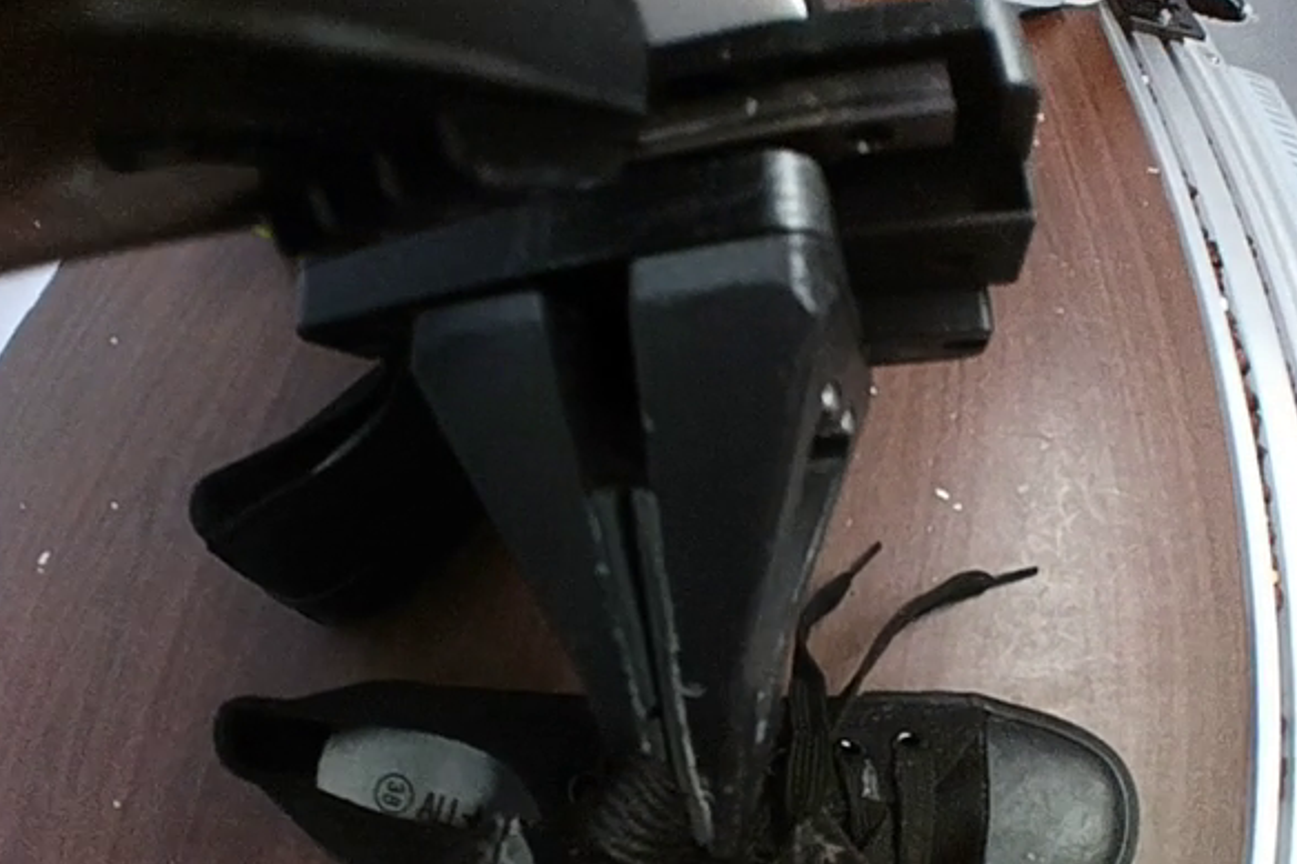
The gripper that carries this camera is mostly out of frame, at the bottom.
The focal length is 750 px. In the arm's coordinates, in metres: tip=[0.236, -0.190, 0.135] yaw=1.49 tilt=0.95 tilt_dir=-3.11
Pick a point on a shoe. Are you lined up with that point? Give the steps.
Shoe: at (340, 516)
Going straight down, the gripper lands at: (656, 848)
Gap right in the image ≈ -0.111 m
Gap up in the image ≈ 0.093 m
Image right, in the arm's axes = (cos(yaw), sin(yaw)) = (cos(1.49), sin(1.49)) = (0.081, 0.997)
Image up, in the arm's axes = (-sin(yaw), cos(yaw)) = (-0.997, 0.081)
Move = gap right × image right + gap up × image up = -0.111 × (0.081, 0.997) + 0.093 × (-0.997, 0.081) = (-0.102, -0.103) m
New position = tip + move = (0.236, -0.190) + (-0.102, -0.103) = (0.134, -0.293) m
Distance to move = √((-0.102)² + (-0.103)²) = 0.145 m
Lined up (within 0.02 m)? 0.145 ≥ 0.02, so no
